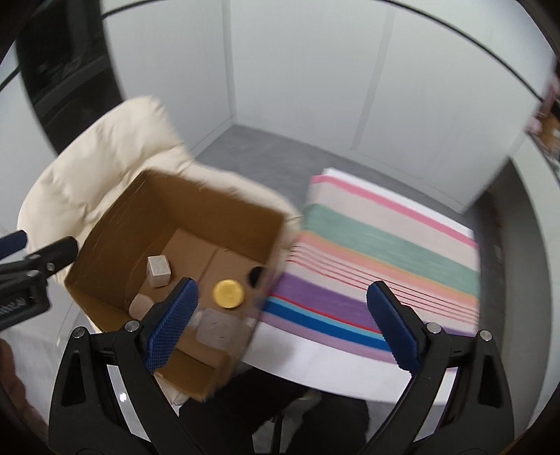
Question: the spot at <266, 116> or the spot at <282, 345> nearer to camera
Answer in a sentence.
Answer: It looks like the spot at <282, 345> is nearer.

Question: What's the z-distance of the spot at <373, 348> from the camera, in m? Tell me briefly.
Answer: Around 0.355 metres.

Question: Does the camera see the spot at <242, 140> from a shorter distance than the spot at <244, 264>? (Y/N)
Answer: N

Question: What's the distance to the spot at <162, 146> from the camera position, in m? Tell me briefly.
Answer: 0.470 metres or so.

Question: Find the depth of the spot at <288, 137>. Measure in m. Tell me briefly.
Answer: 1.417 metres from the camera.

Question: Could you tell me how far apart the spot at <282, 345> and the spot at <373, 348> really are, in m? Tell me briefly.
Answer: Around 0.185 metres.

